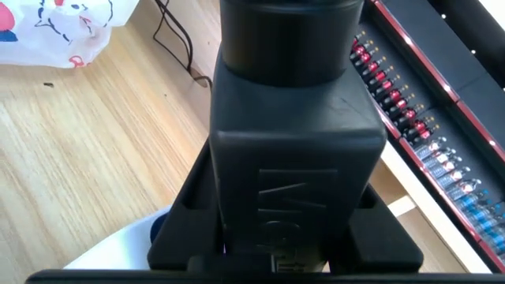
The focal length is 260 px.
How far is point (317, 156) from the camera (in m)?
0.054
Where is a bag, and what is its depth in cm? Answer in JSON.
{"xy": [55, 31], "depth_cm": 17.6}
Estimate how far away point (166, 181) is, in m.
0.230
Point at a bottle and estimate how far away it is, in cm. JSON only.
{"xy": [440, 155], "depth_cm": 161.4}
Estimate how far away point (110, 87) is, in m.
0.249
